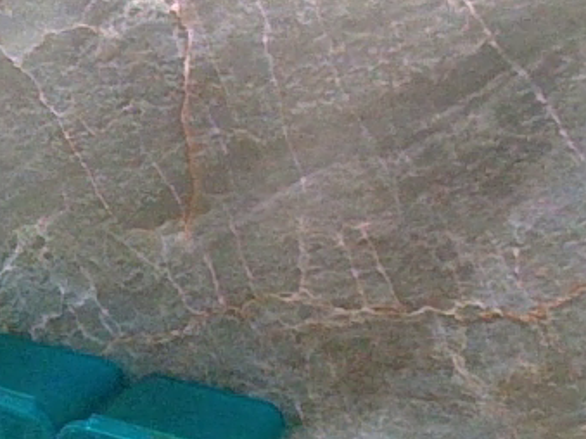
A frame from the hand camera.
the surface at (x=488, y=161) observed depth:
93 mm
the surface at (x=189, y=204) range from camera:
107 mm
est. distance the surface at (x=538, y=68) to the surface at (x=189, y=204):
55 mm
